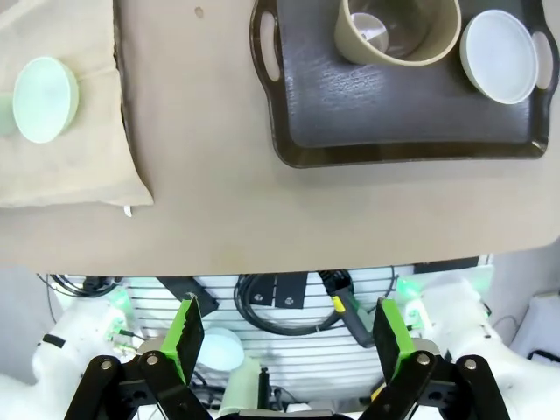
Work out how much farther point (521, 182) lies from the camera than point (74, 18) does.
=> About 0.080 m
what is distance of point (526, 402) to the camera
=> About 0.310 m
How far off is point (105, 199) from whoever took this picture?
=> About 0.406 m
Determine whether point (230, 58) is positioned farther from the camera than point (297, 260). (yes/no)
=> No
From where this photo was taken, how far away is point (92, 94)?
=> About 0.347 m
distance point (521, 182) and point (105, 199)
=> About 0.616 m
